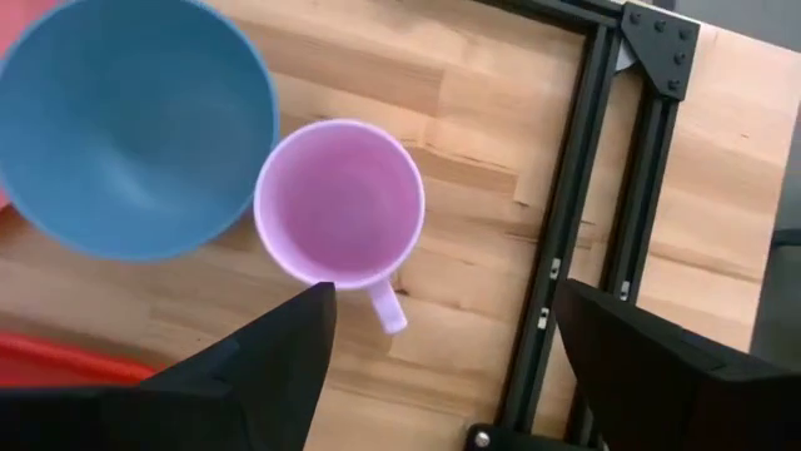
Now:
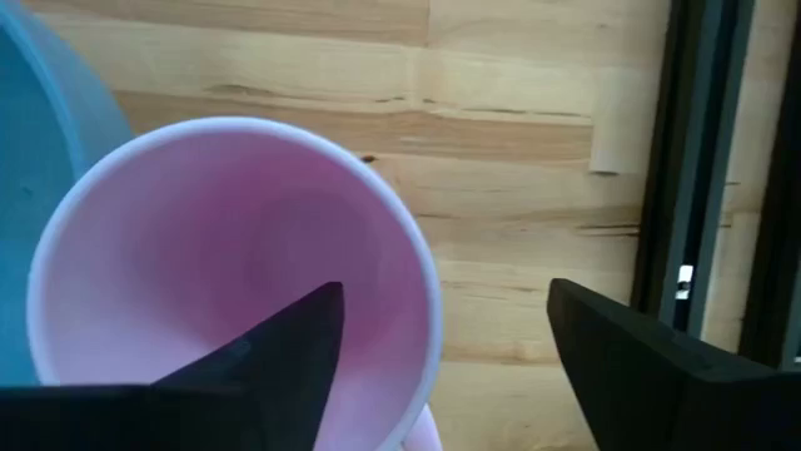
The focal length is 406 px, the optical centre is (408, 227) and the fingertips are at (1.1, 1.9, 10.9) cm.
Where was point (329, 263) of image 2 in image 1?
[357, 219]
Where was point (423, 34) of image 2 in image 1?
[433, 110]
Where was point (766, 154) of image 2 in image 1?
[612, 212]
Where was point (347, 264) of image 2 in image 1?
[368, 223]
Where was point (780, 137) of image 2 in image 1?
[618, 202]
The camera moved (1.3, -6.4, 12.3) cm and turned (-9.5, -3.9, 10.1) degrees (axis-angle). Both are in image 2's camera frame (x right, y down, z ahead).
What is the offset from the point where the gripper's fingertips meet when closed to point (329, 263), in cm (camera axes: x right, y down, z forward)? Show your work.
Match in image 1: (357, 219)
Lens distortion: small
Corrected for the turn = (357, 219) rotated by (9.5, 3.9, -10.1) degrees = (378, 158)
Disparity in y = 158 - 263 = -105 px
Pixels from centre = 158 - 227 = -69 px
Depth = (focal length * move down - pixels from centre * move ahead) / disparity = (406 * (-6.4) - (-69) * 12.3) / (-105) = (-2598.4 - (-848.7)) / (-105) = -1749.7 / (-105) = 16.7 cm
Right of the camera = (x - centre x) * depth / focal length = (329 - 408) * 16.7 / 406 = -3.2 cm
Down from the camera = (y - centre y) * depth / focal length = (263 - 227) * 16.7 / 406 = 1.5 cm
Offset = (right, down, depth) - fingertips = (-3.2, 1.5, 16.7) - (1.1, 1.9, 10.9) = (-4.3, -0.4, 5.8) cm
Between the fingers? no
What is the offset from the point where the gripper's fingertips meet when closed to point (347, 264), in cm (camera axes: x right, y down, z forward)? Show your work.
Match in image 1: (368, 223)
Lens distortion: small
Corrected for the turn = (368, 223) rotated by (9.5, 3.9, -10.1) degrees = (389, 160)
Disparity in y = 160 - 264 = -104 px
Pixels from centre = 160 - 227 = -67 px
Depth = (focal length * move down - pixels from centre * move ahead) / disparity = (406 * (-6.4) - (-67) * 12.3) / (-104) = (-2598.4 - (-824.1)) / (-104) = -1774.3 / (-104) = 17.1 cm
Right of the camera = (x - centre x) * depth / focal length = (347 - 408) * 17.1 / 406 = -2.6 cm
Down from the camera = (y - centre y) * depth / focal length = (264 - 227) * 17.1 / 406 = 1.6 cm
Offset = (right, down, depth) - fingertips = (-2.6, 1.6, 17.1) - (1.1, 1.9, 10.9) = (-3.7, -0.3, 6.2) cm
Between the fingers? no
